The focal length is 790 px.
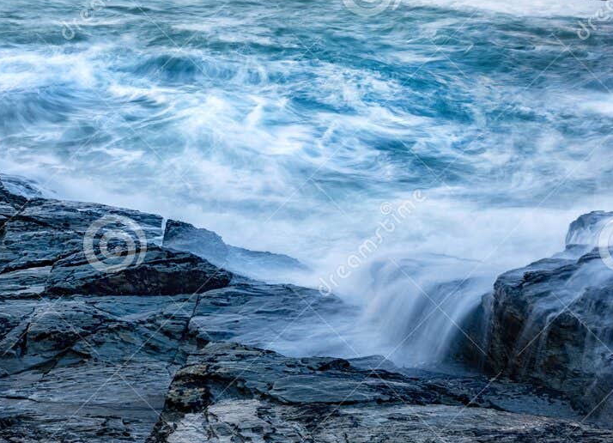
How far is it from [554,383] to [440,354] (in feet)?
3.82

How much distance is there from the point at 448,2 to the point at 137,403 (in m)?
34.3

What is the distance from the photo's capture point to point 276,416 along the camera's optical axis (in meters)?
4.53

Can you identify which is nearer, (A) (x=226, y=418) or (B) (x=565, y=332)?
(A) (x=226, y=418)

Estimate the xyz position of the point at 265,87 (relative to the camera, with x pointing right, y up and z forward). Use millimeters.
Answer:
(-988, 3211, 18807)

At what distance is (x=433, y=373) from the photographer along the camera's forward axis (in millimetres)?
6340

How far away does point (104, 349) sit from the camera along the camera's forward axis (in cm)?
611

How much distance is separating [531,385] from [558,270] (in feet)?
3.76

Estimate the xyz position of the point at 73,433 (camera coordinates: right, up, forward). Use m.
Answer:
(-1.37, -1.24, 4.71)

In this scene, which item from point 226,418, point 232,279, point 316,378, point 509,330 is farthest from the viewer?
point 232,279

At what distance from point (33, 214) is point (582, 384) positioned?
593 centimetres

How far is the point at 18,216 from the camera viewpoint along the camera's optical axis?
345 inches

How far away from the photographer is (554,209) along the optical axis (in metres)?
11.9

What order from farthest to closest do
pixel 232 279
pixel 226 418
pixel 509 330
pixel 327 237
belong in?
pixel 327 237 > pixel 232 279 > pixel 509 330 > pixel 226 418

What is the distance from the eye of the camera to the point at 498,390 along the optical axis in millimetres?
5978

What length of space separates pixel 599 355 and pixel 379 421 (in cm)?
216

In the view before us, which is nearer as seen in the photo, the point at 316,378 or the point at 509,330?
the point at 316,378

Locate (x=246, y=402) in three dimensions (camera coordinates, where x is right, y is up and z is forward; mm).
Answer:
(-354, -1032, 4700)

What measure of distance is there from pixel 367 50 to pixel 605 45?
7.25m

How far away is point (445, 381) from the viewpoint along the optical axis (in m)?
6.01

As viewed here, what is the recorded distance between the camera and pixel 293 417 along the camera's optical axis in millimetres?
4606

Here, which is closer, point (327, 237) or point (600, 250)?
point (600, 250)

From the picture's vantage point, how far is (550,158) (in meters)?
14.6
